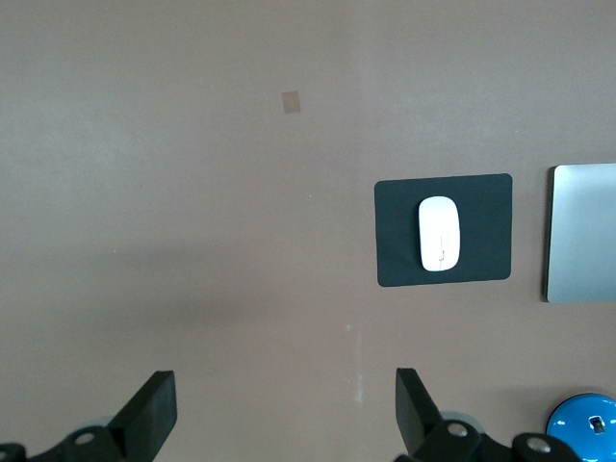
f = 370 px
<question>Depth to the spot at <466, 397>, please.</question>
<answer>0.604 m from the camera.</answer>
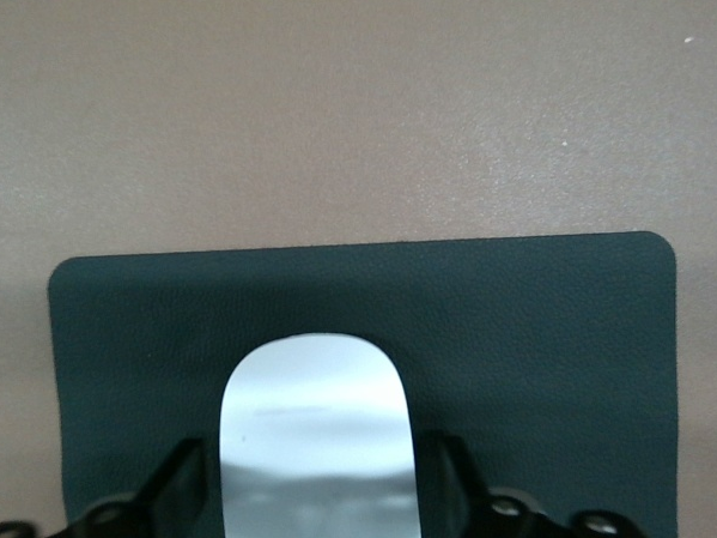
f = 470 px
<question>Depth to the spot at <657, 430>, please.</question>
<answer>0.151 m from the camera.</answer>
